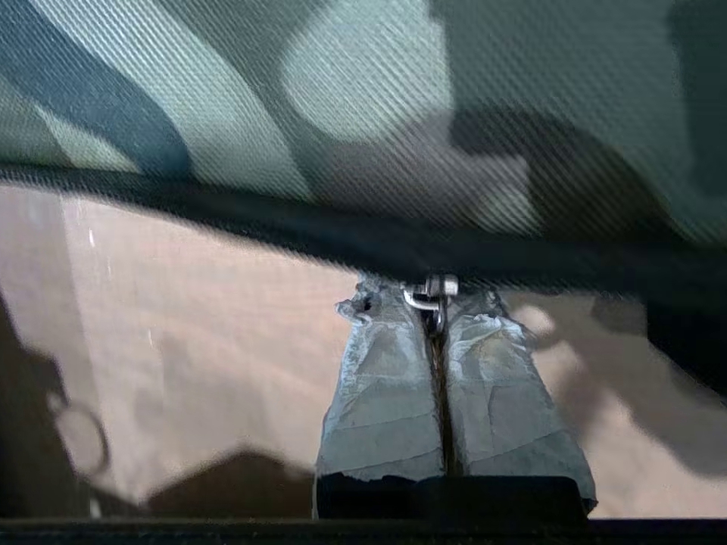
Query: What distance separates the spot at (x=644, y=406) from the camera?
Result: About 26.2 centimeters from the camera.
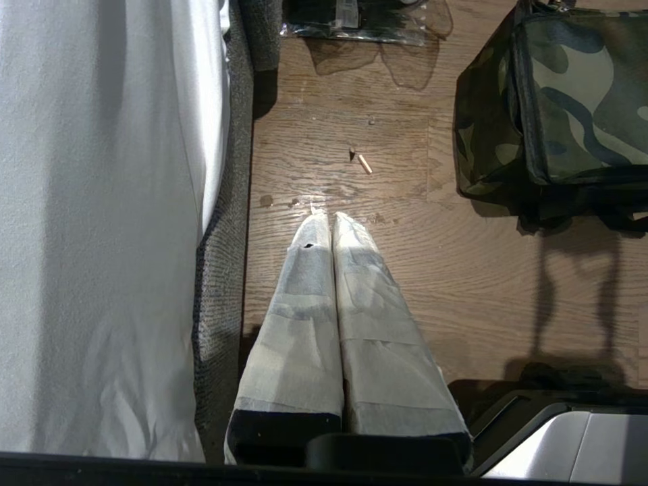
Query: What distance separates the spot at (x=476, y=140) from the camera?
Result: About 60.8 centimeters from the camera.
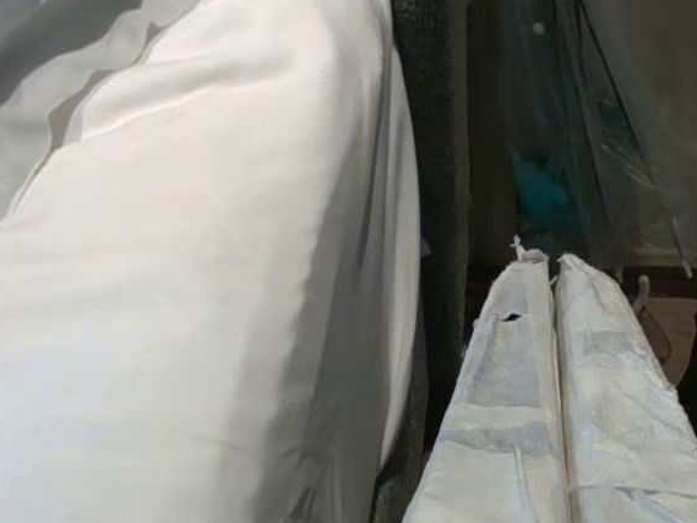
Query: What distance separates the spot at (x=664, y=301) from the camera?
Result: About 100.2 centimeters from the camera.
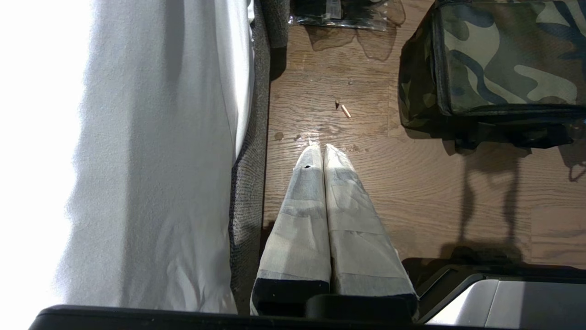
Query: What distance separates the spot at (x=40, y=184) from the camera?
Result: About 9.0 centimeters from the camera.
